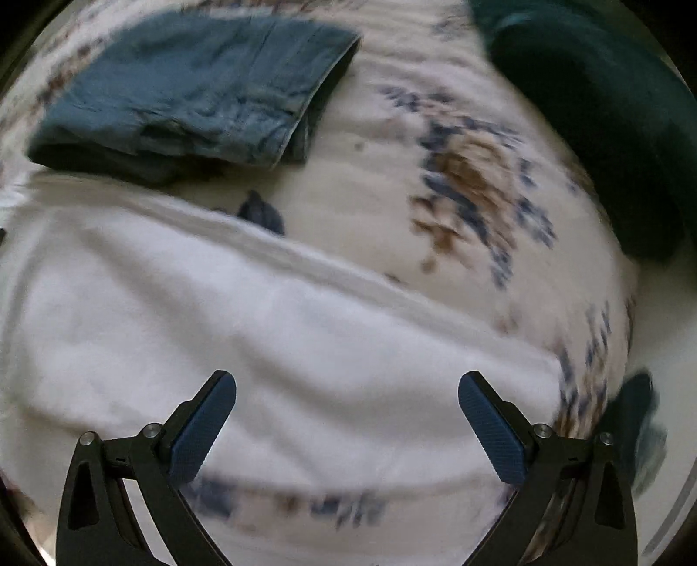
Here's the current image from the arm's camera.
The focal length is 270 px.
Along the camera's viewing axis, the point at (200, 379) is 20.6 cm out.
